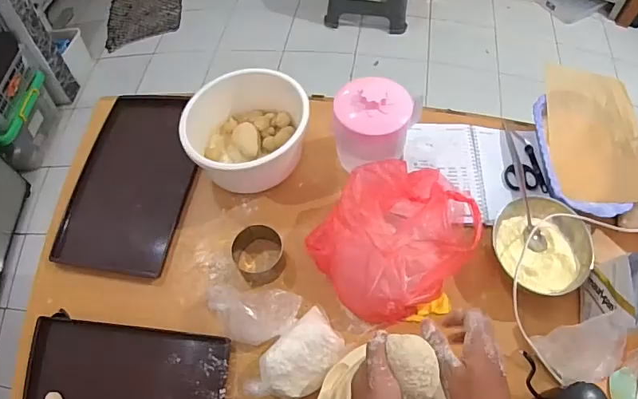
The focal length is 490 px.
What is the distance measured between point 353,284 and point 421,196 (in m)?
0.18

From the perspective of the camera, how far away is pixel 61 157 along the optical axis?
72.70 inches

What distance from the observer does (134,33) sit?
220.4cm

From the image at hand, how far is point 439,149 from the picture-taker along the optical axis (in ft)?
2.86

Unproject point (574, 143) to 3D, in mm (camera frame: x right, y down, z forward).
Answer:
(449, -122, 800)

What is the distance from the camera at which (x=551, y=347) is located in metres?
0.64

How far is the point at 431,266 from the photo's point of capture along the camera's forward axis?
0.71 metres

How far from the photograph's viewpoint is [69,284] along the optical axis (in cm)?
78.7

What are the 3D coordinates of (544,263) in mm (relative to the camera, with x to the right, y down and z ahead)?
(357, 91, 719)

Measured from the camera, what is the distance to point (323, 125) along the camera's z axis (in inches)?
35.42

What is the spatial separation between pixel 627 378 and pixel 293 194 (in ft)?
2.13

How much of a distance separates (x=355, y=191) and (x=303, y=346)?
0.772ft

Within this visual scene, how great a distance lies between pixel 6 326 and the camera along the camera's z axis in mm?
1538

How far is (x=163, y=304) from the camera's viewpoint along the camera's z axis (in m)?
0.76

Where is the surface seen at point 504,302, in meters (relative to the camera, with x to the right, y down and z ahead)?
(0.292, 0.156, 0.723)
